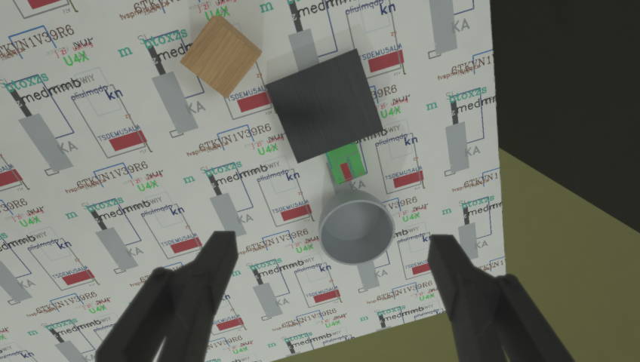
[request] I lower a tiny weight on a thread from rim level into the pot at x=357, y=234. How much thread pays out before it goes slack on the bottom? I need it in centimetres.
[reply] 4.6 cm
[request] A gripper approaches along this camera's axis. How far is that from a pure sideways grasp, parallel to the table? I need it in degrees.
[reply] 64 degrees
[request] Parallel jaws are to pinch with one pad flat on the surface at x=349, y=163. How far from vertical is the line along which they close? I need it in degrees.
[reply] 0 degrees
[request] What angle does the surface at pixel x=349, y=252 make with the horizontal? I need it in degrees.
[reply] 80 degrees
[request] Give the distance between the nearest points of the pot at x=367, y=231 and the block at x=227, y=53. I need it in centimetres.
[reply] 18.7 cm
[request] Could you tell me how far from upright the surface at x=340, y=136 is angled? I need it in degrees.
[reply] 81 degrees
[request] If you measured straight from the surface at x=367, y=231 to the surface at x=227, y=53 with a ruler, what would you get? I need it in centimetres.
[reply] 31.3 cm
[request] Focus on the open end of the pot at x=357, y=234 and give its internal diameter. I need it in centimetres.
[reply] 9.8 cm
